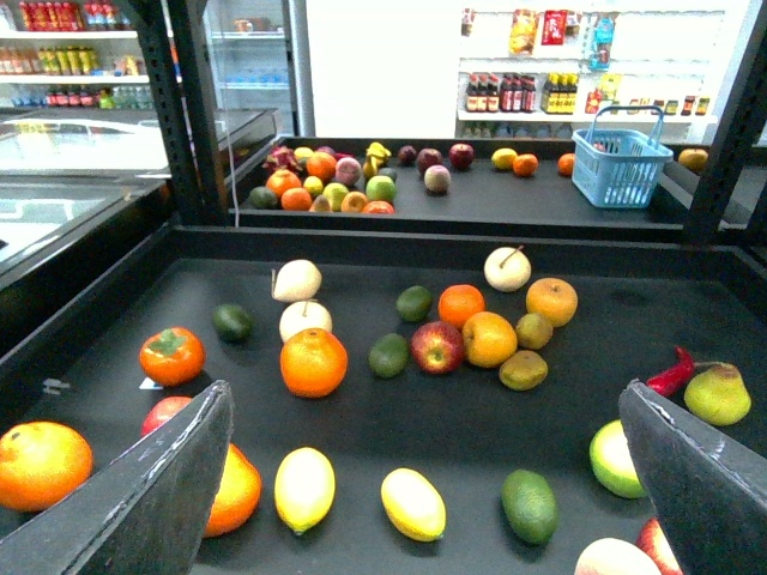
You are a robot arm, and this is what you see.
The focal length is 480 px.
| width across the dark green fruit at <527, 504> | 2.2 in |
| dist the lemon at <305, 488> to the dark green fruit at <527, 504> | 9.4 in |
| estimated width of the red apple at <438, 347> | 3.2 in |
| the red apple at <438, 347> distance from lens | 28.6 in |
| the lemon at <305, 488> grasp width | 3.0 in |
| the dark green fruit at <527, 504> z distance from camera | 19.8 in |
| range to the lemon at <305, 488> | 20.1 in |
